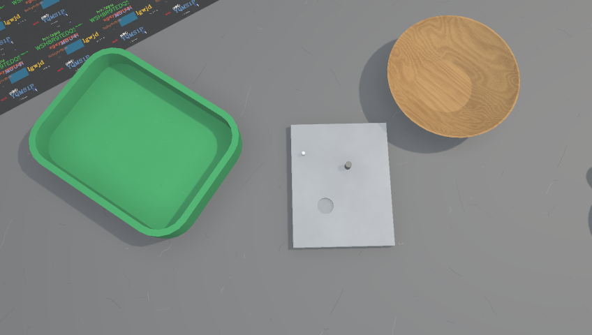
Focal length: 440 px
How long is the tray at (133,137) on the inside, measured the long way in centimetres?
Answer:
20.7
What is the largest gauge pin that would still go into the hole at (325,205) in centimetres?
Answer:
2.0
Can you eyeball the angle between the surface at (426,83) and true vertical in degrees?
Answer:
90
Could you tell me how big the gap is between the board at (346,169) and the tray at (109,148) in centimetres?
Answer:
6.2
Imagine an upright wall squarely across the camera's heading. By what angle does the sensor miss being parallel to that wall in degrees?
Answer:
77
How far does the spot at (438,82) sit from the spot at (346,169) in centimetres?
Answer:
17.1
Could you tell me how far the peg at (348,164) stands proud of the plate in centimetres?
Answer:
1.2
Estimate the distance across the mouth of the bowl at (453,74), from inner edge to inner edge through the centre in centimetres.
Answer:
15.8
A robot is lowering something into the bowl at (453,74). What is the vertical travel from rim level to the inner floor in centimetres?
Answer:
3.5
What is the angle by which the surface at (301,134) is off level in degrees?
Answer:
0
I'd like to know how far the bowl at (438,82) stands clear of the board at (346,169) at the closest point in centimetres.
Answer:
3.2
